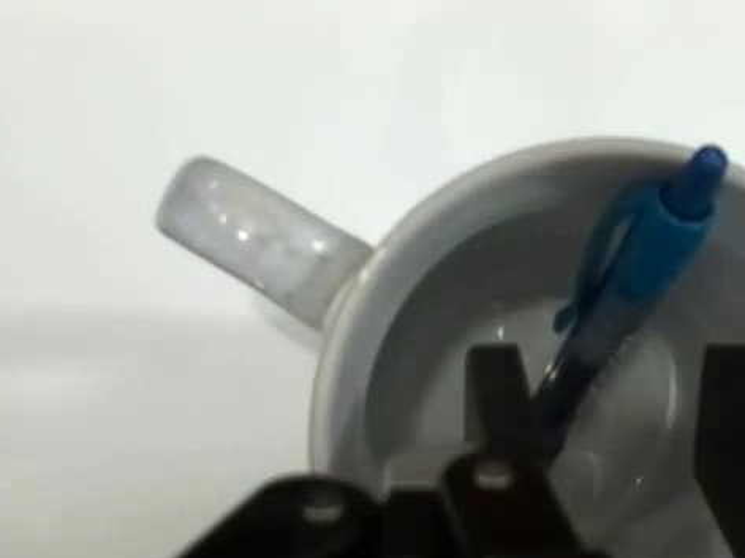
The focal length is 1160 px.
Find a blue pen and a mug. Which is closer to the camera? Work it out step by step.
Blue pen: pixel (661, 212), depth ≈ 16.0 cm
Mug: pixel (423, 294), depth ≈ 18.3 cm
Depths: 16.0 < 18.3
Closer to the camera: blue pen
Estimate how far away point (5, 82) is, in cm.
28.9
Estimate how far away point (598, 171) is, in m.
0.170
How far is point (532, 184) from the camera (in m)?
0.171
